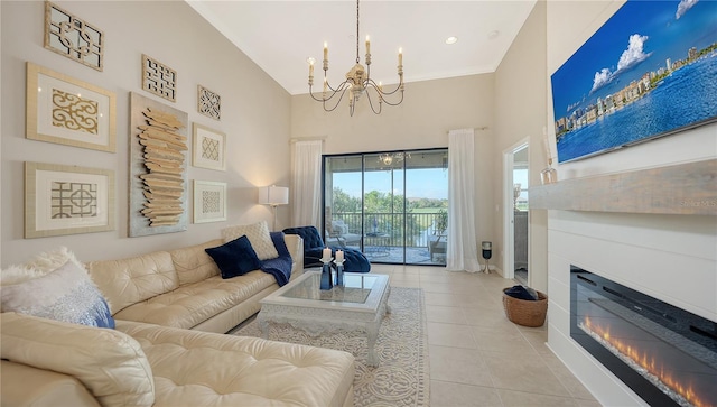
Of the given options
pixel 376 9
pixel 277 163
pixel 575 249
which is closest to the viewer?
pixel 575 249

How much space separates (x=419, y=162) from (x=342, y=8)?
2.86m

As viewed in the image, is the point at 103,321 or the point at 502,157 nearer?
the point at 103,321

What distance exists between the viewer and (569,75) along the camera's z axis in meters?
1.86

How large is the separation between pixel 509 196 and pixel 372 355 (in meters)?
3.36

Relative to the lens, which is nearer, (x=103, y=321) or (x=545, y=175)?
(x=103, y=321)

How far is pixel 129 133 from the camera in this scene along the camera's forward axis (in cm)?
238

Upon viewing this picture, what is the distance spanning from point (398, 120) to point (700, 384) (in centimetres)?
461

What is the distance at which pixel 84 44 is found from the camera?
81.3 inches

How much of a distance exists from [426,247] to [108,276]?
4.52 metres

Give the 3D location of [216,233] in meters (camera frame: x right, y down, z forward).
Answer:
(-1.89, 0.40, 3.46)

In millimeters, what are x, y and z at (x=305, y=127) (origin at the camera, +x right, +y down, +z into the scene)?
(-1113, -1593, 5438)

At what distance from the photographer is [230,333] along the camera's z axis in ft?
7.88

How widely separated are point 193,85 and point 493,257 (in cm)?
519

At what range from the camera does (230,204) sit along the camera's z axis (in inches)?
146

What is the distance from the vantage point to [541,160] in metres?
2.88

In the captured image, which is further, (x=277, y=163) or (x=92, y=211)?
(x=277, y=163)

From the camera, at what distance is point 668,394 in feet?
4.02

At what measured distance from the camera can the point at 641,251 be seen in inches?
53.0

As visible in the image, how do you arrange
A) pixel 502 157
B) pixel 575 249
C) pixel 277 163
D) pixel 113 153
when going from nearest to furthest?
pixel 575 249, pixel 113 153, pixel 502 157, pixel 277 163

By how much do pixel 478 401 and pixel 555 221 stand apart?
1487mm

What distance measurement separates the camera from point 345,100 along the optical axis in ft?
17.0

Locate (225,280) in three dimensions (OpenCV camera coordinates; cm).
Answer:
(-136, 79, 266)
